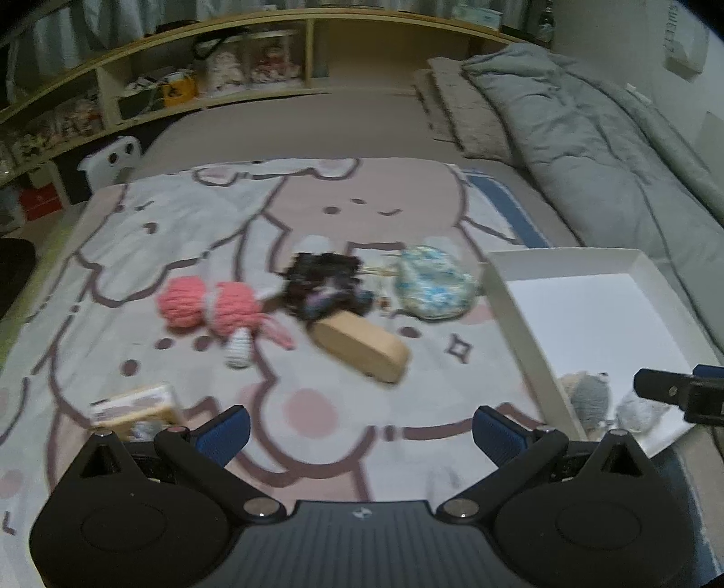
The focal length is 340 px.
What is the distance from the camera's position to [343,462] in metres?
0.251

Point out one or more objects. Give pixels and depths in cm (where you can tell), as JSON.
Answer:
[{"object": "small yellow box", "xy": [135, 405], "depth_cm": 20.6}, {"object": "wooden shelf", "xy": [110, 97]}, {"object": "wooden block", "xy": [362, 348], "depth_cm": 28.8}, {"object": "pink crochet toy", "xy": [212, 308], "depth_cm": 28.7}, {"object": "blue floral pouch", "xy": [431, 281], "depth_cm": 35.5}]

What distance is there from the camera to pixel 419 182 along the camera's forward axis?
514mm

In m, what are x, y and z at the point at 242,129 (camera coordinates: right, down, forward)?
(-0.287, -0.487, 0.674)

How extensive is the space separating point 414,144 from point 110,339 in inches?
27.96

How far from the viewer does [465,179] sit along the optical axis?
54.2cm

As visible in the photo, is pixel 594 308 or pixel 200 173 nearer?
pixel 594 308

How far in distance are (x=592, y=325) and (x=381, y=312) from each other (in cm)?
26.9

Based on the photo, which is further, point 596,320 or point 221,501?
point 596,320

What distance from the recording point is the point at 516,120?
1.899 feet

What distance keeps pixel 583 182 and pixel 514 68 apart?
1.161ft

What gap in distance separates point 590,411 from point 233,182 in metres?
0.582

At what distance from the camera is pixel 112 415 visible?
0.195 metres

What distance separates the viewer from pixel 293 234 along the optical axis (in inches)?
16.48

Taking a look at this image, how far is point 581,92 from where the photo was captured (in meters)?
0.563

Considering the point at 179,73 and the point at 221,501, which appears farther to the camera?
the point at 179,73

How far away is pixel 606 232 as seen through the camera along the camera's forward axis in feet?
1.465

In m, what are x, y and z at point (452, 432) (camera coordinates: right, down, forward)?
(0.078, 0.088, 0.275)
